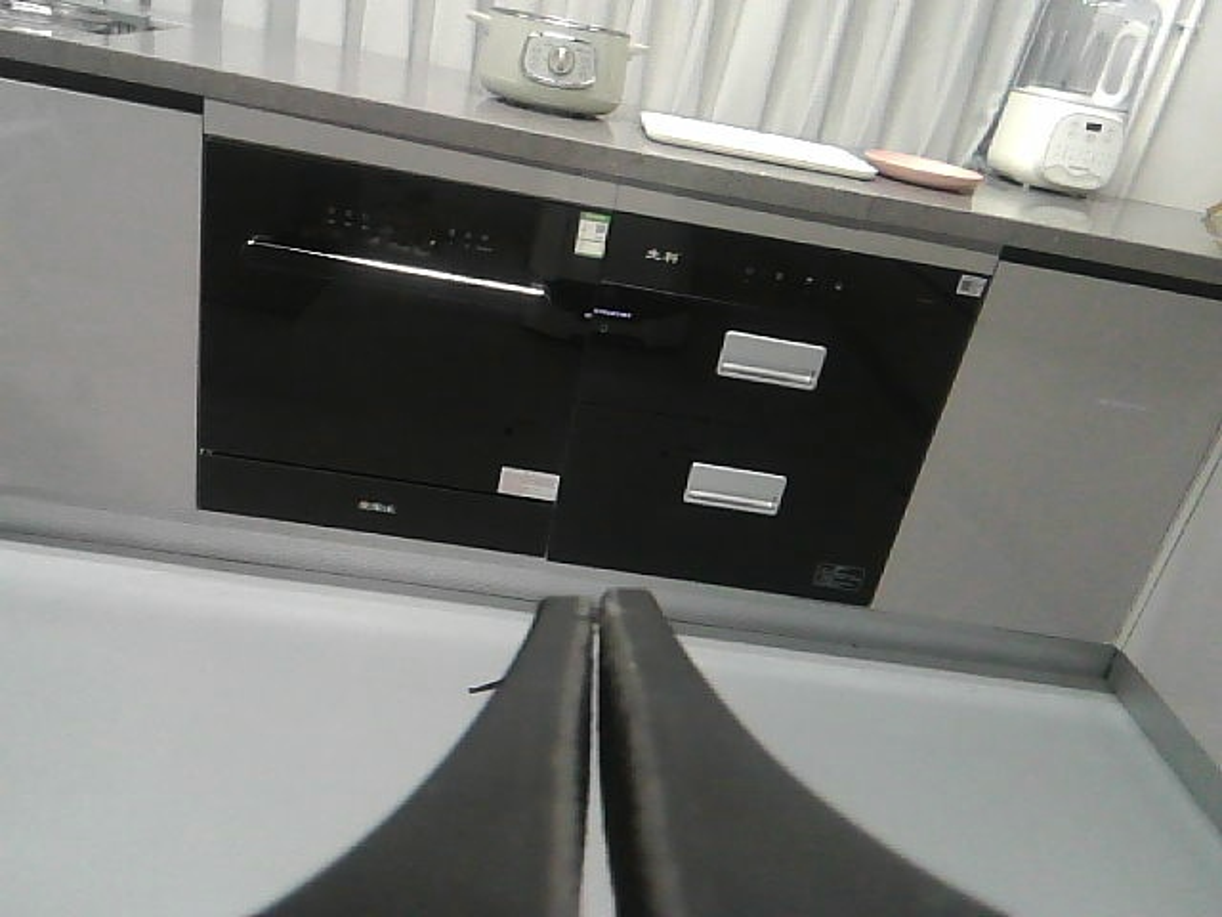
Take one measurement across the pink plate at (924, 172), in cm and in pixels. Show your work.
Physical size ≈ 18.1 cm
Edges: (867, 161), (978, 183)
Size in the image = sqrt((978 - 867)^2 + (183 - 161)^2) = 113 px
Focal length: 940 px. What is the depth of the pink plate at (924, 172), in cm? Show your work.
Depth = focal length * physical size / size in the image = 940 * 18.1 / 113 = 150.6 cm
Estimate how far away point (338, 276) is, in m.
1.415
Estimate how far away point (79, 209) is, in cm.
136.6
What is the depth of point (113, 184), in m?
1.353
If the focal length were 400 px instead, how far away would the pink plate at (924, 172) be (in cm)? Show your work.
Depth = focal length * physical size / size in the image = 400 * 18.1 / 113 = 64.1 cm
